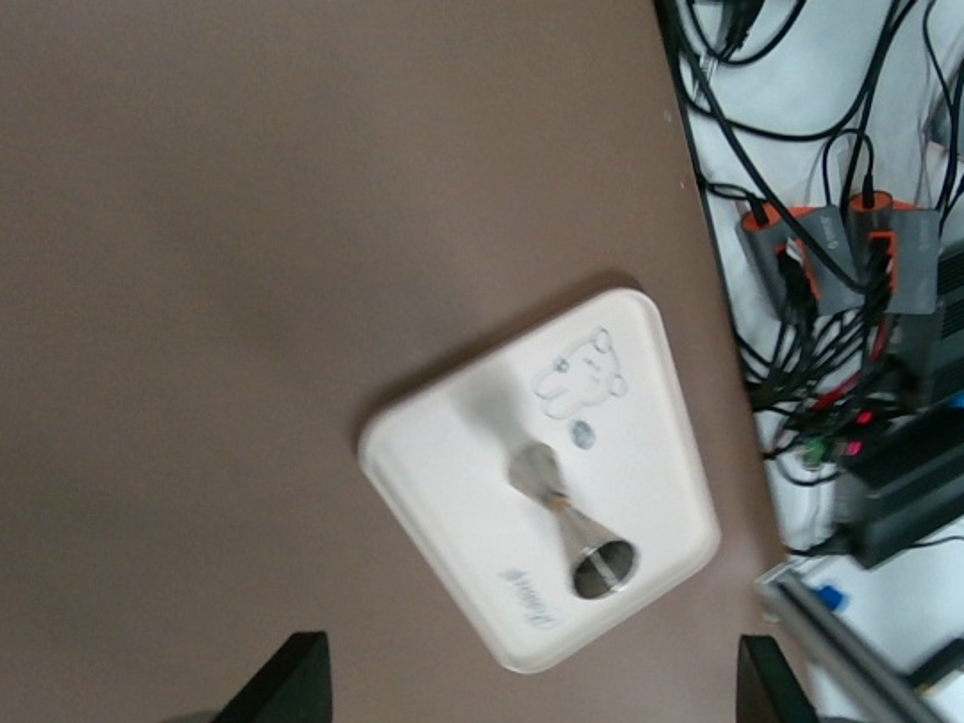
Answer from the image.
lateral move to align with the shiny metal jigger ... right by 2.4 centimeters
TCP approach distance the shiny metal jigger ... 25.2 centimeters
